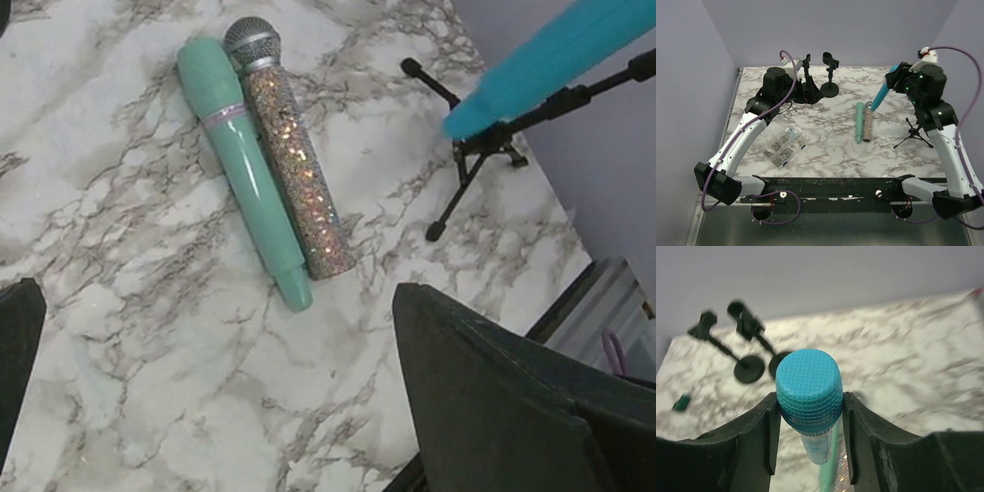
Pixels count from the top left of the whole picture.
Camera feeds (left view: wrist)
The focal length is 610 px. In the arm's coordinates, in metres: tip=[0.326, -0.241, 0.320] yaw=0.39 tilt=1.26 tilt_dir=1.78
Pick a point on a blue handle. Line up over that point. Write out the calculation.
Blue handle: pixel (600, 6)
Where the gripper would land: (14, 383)
Error right in the picture ≈ 0.211 m
Error up in the picture ≈ 0.168 m
Picture right, in the arm's axes = (cos(yaw), sin(yaw)) = (cos(0.39), sin(0.39)) = (0.925, 0.380)
Picture up, in the arm's axes = (-sin(yaw), cos(yaw)) = (-0.380, 0.925)
Move = error right * picture right + error up * picture up = 0.211 * (0.925, 0.380) + 0.168 * (-0.380, 0.925) = (0.131, 0.236) m
Target = tip + move = (0.326, -0.241) + (0.131, 0.236) = (0.457, -0.005) m
Length of the move = sqrt(0.131^2 + 0.236^2) = 0.270 m
Already lined up (within 0.02 m)? 0.270 >= 0.02, so no
